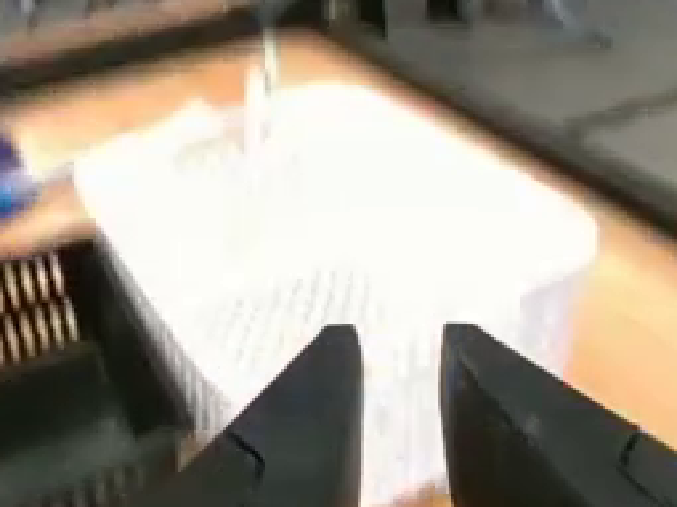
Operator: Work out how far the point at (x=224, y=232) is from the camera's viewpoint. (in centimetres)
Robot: 43.6 cm
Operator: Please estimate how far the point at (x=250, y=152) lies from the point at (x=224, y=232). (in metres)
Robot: 0.043 m
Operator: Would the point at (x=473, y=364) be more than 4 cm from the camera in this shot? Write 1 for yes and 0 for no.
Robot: 1
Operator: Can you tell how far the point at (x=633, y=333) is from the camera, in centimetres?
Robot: 38.8 cm
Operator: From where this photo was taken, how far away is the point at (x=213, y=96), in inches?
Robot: 26.3 in
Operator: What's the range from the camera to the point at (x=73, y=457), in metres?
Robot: 0.348 m
